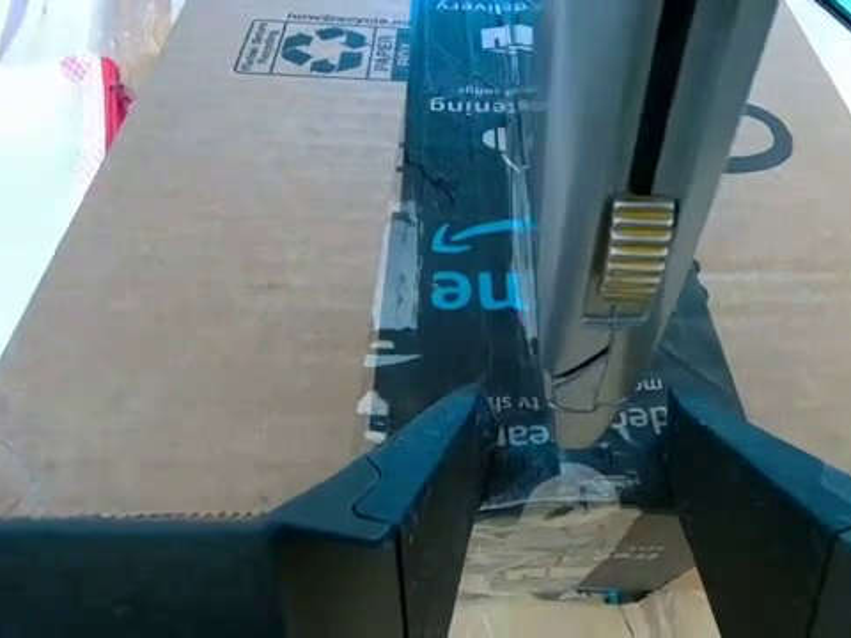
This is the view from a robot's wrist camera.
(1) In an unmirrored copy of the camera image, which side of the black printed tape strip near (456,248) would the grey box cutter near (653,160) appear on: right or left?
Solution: right
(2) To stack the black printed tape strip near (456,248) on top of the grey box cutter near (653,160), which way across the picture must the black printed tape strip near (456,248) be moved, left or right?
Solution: right
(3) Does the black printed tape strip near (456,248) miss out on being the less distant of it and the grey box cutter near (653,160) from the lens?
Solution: yes
